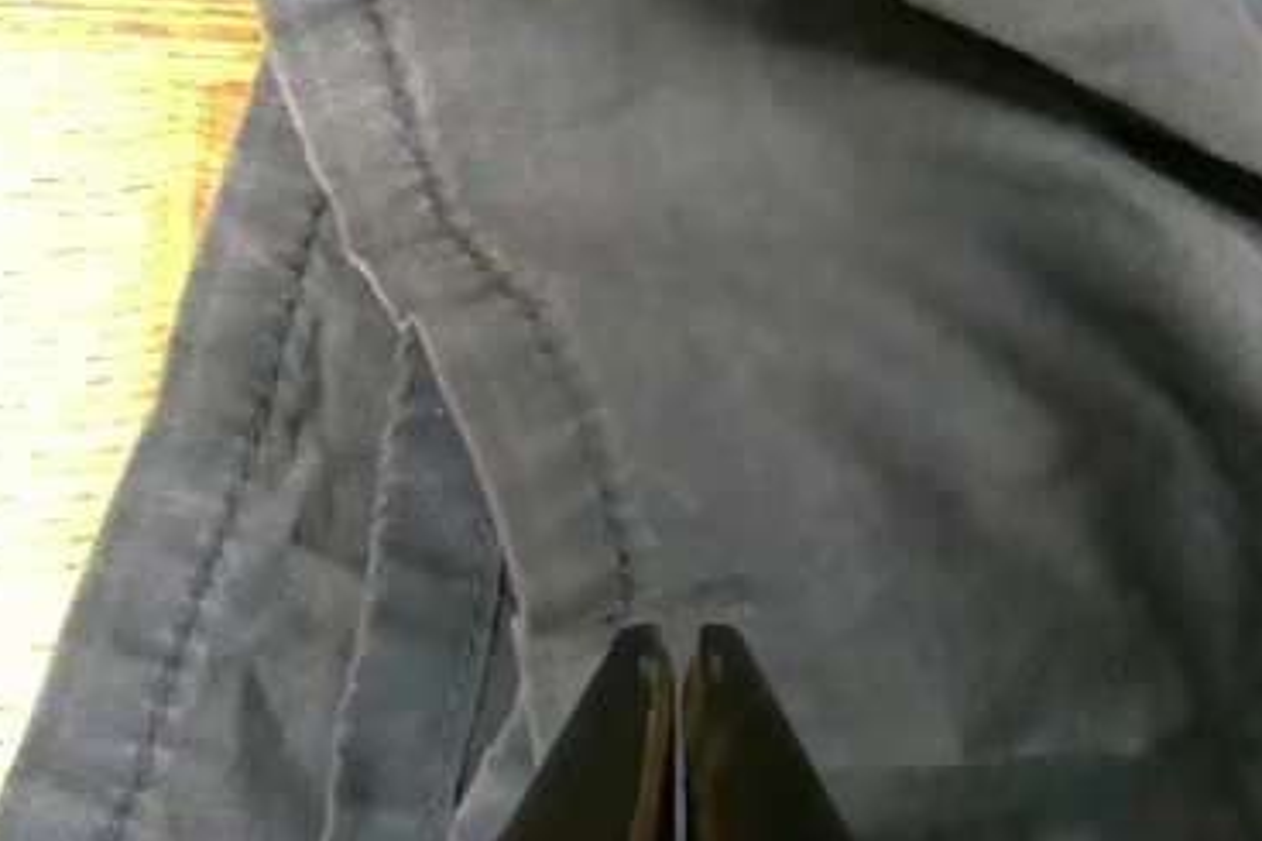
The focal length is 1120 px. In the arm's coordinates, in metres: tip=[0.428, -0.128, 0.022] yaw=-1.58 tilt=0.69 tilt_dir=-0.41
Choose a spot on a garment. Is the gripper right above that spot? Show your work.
Garment: at (999, 228)
Going straight down, the gripper lands at: (596, 631)
Offset right in the picture ≈ 0.054 m
Offset up in the picture ≈ 0.049 m
Picture right, in the arm's axes = (cos(yaw), sin(yaw)) = (cos(-1.58), sin(-1.58)) = (-0.009, -1.000)
Picture up, in the arm's axes = (-sin(yaw), cos(yaw)) = (1.000, -0.009)
Move = offset right · picture right + offset up · picture up = 0.054 · (-0.009, -1.000) + 0.049 · (1.000, -0.009) = (0.049, -0.054) m
Target = tip + move = (0.428, -0.128) + (0.049, -0.054) = (0.477, -0.182) m
Length of the move = √(0.049² + (-0.054)²) = 0.073 m
Lined up (within 0.02 m)? 0.073 ≥ 0.02, so no
